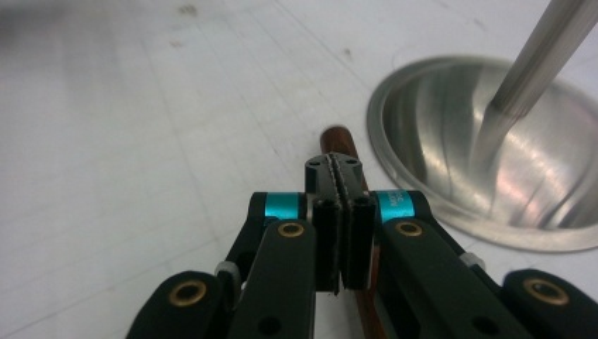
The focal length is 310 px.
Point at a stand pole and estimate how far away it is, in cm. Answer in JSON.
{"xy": [526, 78], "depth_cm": 14.5}
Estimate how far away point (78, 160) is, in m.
0.177
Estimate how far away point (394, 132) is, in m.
0.174
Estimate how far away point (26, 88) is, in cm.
22.0
